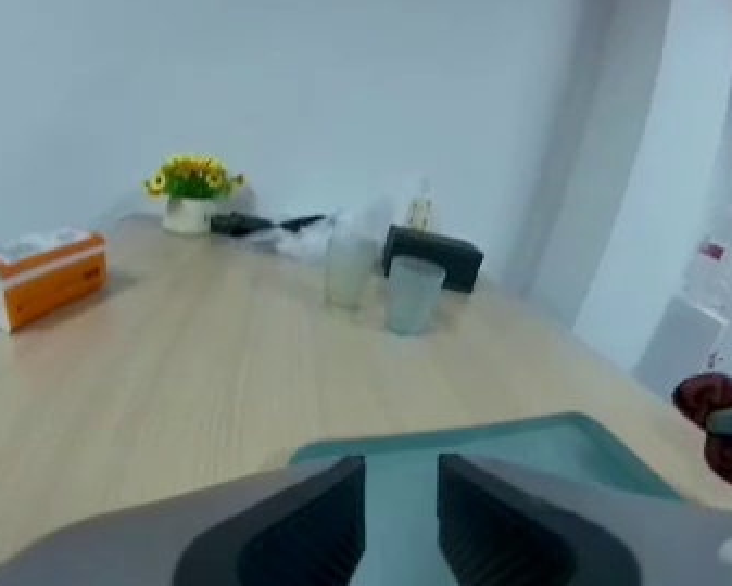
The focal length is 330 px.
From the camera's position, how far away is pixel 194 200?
0.664 m

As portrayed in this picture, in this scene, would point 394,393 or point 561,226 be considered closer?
point 394,393

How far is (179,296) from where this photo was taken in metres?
0.430

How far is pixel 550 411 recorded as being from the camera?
0.346 m

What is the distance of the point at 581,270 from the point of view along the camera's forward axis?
3.103ft

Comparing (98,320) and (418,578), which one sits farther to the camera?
(98,320)

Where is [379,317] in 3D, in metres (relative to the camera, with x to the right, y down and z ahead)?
(0.019, 0.038, 0.498)

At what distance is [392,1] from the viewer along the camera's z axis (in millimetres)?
703

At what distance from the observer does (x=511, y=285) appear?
1.120 meters

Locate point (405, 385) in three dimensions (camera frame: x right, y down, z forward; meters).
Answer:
(0.042, 0.102, 0.352)

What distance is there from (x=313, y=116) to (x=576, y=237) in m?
0.902

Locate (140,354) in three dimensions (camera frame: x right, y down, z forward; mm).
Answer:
(-231, 61, 300)

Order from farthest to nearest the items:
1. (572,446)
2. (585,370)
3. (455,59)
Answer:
(455,59) → (585,370) → (572,446)

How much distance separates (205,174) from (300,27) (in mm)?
448

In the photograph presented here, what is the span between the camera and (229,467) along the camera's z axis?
21.4cm

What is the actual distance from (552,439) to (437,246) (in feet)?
1.496

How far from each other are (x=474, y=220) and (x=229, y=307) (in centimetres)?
81.6

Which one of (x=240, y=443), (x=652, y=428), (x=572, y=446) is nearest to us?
(x=240, y=443)

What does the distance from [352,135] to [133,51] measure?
0.607 metres

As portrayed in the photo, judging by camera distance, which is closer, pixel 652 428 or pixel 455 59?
pixel 652 428

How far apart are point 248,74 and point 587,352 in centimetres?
98.5

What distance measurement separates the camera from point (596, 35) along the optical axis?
0.817 metres

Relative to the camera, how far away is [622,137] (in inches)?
31.87
